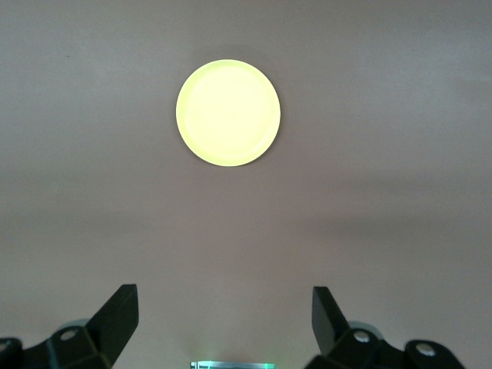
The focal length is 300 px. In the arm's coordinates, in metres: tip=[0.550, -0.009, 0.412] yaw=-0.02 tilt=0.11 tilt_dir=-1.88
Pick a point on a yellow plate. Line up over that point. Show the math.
Yellow plate: pixel (229, 112)
Going straight down, the gripper lands at: (246, 169)
Error right in the image ≈ -0.030 m
Error up in the image ≈ 0.106 m
Image right, in the arm's axes = (cos(yaw), sin(yaw)) = (cos(-0.02), sin(-0.02)) = (1.000, -0.020)
Image up, in the arm's axes = (-sin(yaw), cos(yaw)) = (0.020, 1.000)
Move = error right * image right + error up * image up = -0.030 * (1.000, -0.020) + 0.106 * (0.020, 1.000) = (-0.028, 0.107) m
Target = tip + move = (0.550, -0.009) + (-0.028, 0.107) = (0.522, 0.098) m
Distance to move = sqrt((-0.028)^2 + 0.107^2) = 0.111 m
Lined up before the move (within 0.02 m)? 0.111 >= 0.02, so no
